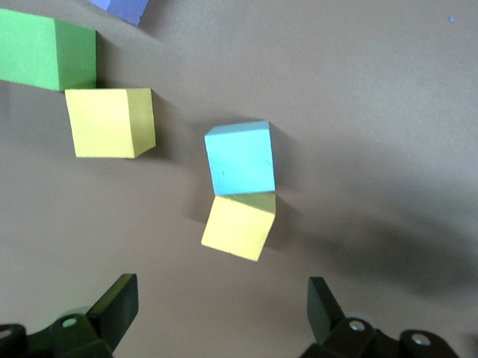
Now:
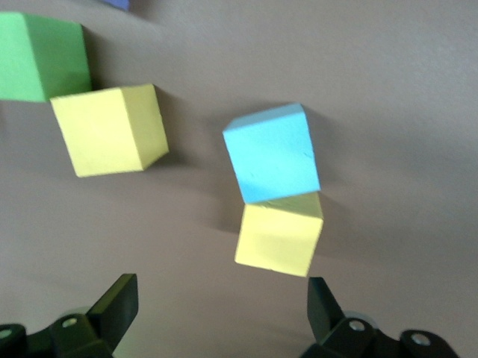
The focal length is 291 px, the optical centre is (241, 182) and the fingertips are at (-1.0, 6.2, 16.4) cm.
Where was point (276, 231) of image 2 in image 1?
[237, 220]
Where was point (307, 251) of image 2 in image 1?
[260, 240]
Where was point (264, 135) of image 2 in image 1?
[236, 142]
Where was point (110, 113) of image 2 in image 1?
[114, 108]
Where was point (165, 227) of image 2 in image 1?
[144, 209]
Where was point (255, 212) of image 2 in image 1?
[222, 203]
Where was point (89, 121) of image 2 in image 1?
[95, 112]
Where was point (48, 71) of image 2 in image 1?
[65, 67]
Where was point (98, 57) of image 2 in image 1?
[106, 60]
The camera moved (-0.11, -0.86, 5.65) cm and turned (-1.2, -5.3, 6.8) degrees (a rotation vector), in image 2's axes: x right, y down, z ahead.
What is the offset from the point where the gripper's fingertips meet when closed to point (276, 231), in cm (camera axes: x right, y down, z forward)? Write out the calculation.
Match in image 1: (237, 220)
Lens distortion: small
Corrected for the turn = (237, 220) rotated by (1.2, 5.3, -6.8) degrees = (268, 213)
Parallax in y = 213 − 231 = -18 px
Pixels from centre = 213 − 182 = 31 px
Depth = (focal length × move down − pixels from centre × move ahead) ÷ parallax = (291 × (-0.86) − 31 × 5.65) ÷ (-18) = (-250.26 − 175.15) ÷ (-18) = -425.41 ÷ (-18) = 23.6 cm
Right of the camera = (x − centre x) × depth ÷ focal length = (276 − 241) × 23.6 ÷ 291 = 2.8 cm
Down from the camera = (y − centre y) × depth ÷ focal length = (231 − 182) × 23.6 ÷ 291 = 4.0 cm
From the fingertips = (right, down, depth) − fingertips = (2.8, 4.0, 23.6) − (-1.0, 6.2, 16.4) = (3.8, -2.2, 7.2) cm
Between the fingers? no
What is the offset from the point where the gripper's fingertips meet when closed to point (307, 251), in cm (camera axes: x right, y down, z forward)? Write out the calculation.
Match in image 1: (260, 240)
Lens distortion: small
Corrected for the turn = (260, 240) rotated by (1.2, 5.3, -6.8) degrees = (294, 230)
Parallax in y = 230 − 251 = -21 px
Pixels from centre = 230 − 182 = 48 px
Depth = (focal length × move down − pixels from centre × move ahead) ÷ parallax = (291 × (-0.86) − 48 × 5.65) ÷ (-21) = (-250.26 − 271.2) ÷ (-21) = -521.46 ÷ (-21) = 24.8 cm
Right of the camera = (x − centre x) × depth ÷ focal length = (307 − 241) × 24.8 ÷ 291 = 5.6 cm
Down from the camera = (y − centre y) × depth ÷ focal length = (251 − 182) × 24.8 ÷ 291 = 5.9 cm
From the fingertips = (right, down, depth) − fingertips = (5.6, 5.9, 24.8) − (-1.0, 6.2, 16.4) = (6.6, -0.3, 8.4) cm
Between the fingers? no
